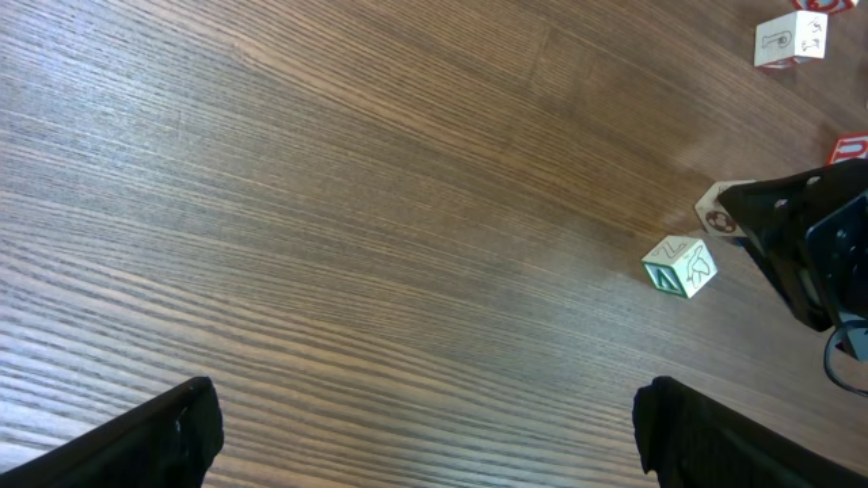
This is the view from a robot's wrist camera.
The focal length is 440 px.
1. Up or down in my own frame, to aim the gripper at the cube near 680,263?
down
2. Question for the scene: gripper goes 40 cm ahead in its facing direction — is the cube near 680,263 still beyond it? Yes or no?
No
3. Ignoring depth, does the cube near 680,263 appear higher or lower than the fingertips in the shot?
Higher
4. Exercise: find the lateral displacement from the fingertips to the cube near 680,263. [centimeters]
right by 16.3
